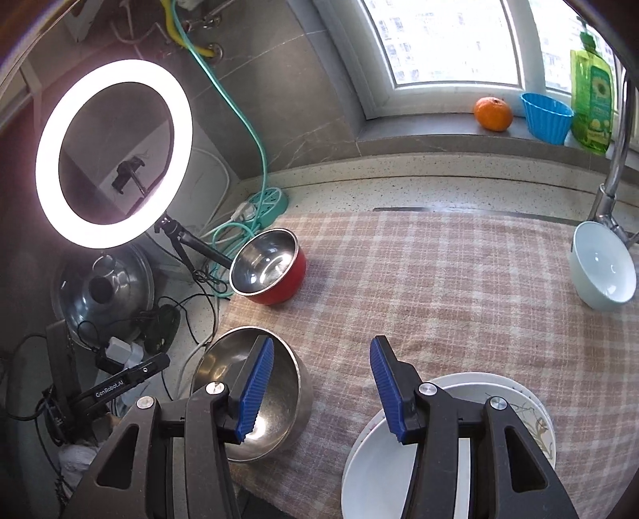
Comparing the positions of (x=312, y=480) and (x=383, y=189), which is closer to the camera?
(x=312, y=480)

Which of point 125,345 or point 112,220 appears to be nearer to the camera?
point 112,220

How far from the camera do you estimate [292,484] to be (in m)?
0.20

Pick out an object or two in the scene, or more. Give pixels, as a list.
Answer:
- tap (615, 175)
- green bottle (592, 107)
- large steel bowl (224, 367)
- red bowl (275, 272)
- ring light (116, 155)
- pale blue bowl (603, 272)

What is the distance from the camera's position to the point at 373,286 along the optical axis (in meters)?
0.30

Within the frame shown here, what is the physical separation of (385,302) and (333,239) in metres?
0.14

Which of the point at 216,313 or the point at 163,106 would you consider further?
the point at 216,313

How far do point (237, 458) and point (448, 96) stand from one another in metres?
0.66

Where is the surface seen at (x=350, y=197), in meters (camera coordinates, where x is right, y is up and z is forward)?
(0.058, 0.158, 0.468)

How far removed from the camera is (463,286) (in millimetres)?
250

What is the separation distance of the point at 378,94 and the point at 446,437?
57.6 centimetres

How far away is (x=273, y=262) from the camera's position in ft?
1.19

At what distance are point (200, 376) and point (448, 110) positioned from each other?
0.62 metres

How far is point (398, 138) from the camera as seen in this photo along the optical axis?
38.8cm

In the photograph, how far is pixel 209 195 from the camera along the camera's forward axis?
547mm

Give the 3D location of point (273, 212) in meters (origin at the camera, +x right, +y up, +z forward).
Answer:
(-0.101, 0.139, 0.509)

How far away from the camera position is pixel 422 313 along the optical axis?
0.839 feet

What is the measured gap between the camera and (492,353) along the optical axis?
198 millimetres
